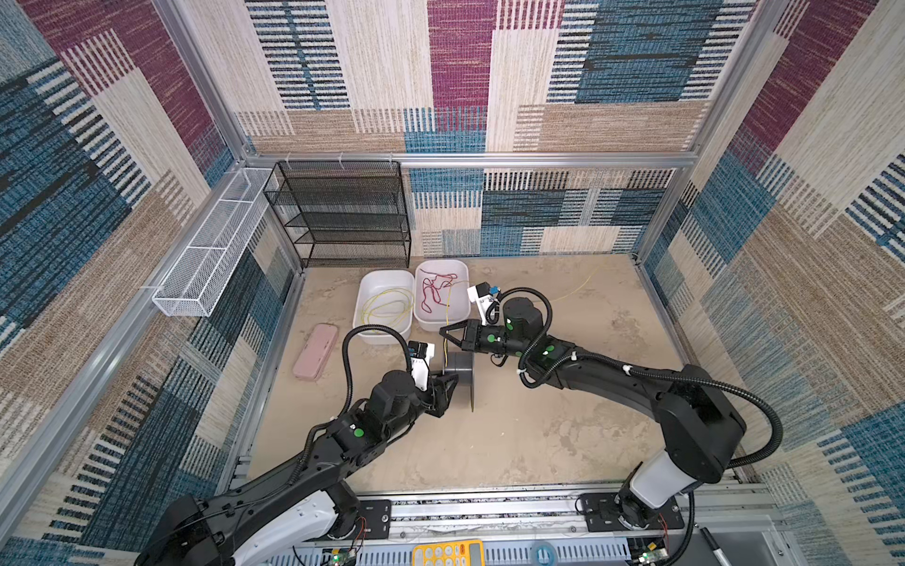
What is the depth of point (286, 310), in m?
1.167
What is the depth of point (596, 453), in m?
0.831
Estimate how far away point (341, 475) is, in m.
0.548
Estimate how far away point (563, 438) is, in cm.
85.1
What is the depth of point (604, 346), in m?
1.010
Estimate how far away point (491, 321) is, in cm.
73.3
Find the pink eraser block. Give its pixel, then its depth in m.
(311, 363), 0.954 m
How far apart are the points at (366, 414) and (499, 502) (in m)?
0.388
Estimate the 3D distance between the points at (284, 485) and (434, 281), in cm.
76.2
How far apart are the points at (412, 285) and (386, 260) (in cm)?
10.8
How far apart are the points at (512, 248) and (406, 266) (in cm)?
39.4
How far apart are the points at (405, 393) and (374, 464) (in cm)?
34.1
